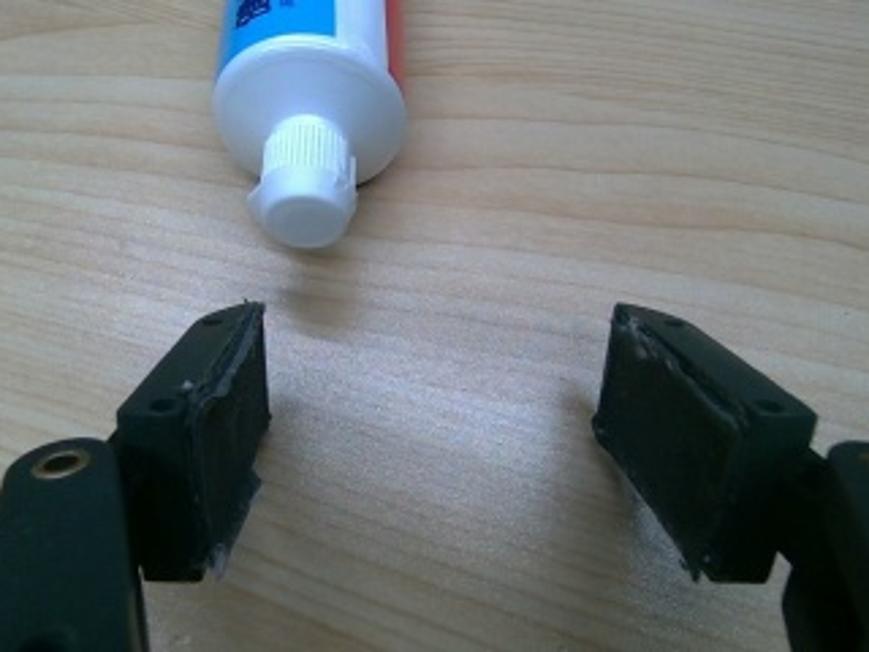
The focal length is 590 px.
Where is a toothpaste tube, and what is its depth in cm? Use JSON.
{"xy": [308, 93], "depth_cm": 10.6}
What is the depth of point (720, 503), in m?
0.067
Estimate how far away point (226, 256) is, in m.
0.126
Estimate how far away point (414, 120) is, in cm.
14.5
